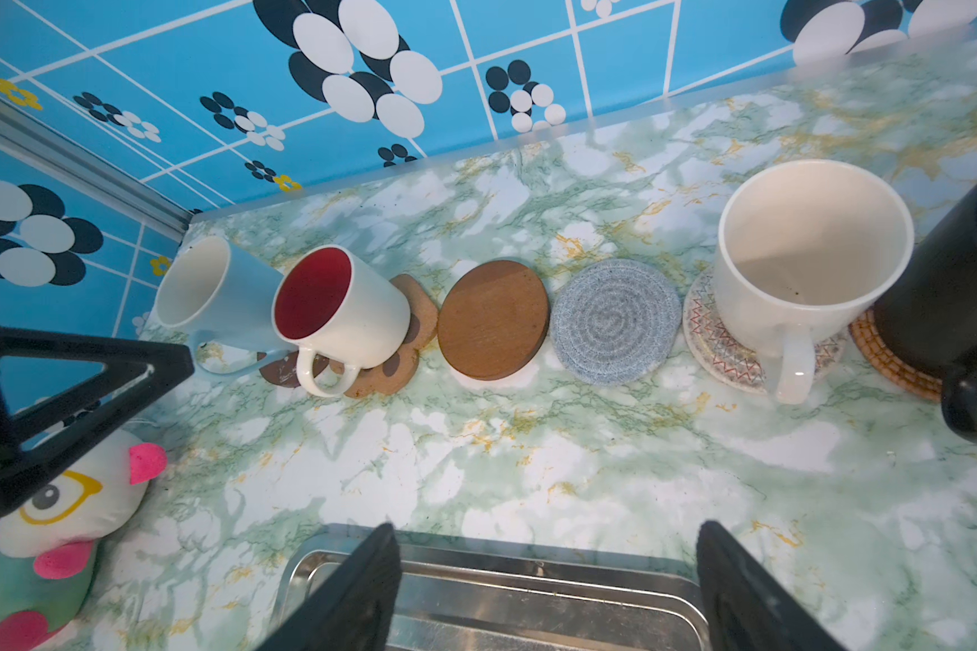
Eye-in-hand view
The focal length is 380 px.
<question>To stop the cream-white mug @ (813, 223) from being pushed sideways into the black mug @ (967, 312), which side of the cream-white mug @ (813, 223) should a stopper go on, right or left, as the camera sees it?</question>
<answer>right</answer>
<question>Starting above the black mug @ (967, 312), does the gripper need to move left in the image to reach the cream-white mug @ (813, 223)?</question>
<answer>yes</answer>
